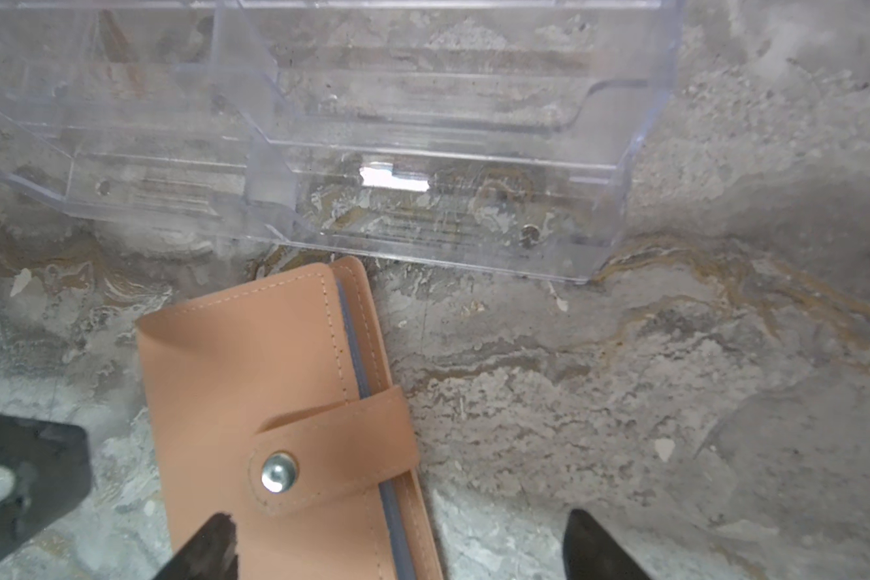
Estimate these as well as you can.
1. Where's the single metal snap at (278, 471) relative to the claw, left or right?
Left.
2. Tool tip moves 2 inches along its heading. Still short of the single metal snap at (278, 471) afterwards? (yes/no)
No.
